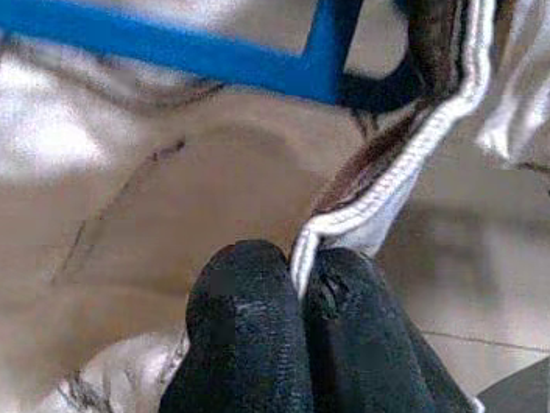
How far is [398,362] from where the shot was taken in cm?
6.6

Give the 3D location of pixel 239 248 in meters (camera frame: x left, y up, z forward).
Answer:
(0.005, -0.005, 0.081)

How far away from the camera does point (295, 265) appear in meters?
0.083

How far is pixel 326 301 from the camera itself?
7.6 cm

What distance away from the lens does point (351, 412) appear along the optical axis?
2.57 inches

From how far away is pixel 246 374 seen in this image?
61 millimetres

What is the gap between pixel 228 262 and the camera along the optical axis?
77 millimetres

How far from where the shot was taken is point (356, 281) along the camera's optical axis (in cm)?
7.8

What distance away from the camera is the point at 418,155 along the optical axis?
8.9 cm

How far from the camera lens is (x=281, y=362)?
0.063 metres
